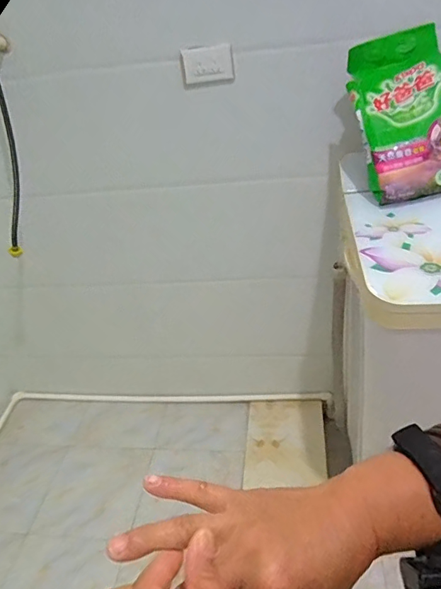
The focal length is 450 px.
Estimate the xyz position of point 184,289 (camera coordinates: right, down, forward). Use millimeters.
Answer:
(-115, -17, 1467)

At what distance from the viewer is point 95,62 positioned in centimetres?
106.9

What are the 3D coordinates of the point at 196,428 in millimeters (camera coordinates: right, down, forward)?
(-82, 455, 1540)

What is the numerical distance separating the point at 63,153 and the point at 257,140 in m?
0.530

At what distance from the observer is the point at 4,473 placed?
56.90 inches

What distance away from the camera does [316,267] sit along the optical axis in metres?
1.325

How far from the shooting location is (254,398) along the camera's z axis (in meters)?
1.569

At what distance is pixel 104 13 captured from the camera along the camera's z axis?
3.278 feet

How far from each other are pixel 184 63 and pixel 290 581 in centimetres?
107.3

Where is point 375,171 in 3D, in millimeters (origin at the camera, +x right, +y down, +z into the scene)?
(323, -256, 945)

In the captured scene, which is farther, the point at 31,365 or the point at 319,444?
the point at 31,365

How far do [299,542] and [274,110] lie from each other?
1.017m

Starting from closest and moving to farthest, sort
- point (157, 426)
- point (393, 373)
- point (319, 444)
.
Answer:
point (393, 373), point (319, 444), point (157, 426)

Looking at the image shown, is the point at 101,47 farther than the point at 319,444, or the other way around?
the point at 319,444

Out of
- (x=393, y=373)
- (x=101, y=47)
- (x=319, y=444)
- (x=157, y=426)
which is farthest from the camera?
(x=157, y=426)

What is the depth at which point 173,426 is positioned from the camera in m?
1.579

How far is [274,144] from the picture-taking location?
1140mm

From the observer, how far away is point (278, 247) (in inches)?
52.19

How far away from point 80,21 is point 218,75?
1.070 ft

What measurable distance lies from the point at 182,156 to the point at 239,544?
1.095 metres

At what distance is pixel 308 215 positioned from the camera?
1233 mm

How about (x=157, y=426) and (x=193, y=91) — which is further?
(x=157, y=426)

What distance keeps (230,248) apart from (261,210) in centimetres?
16.0
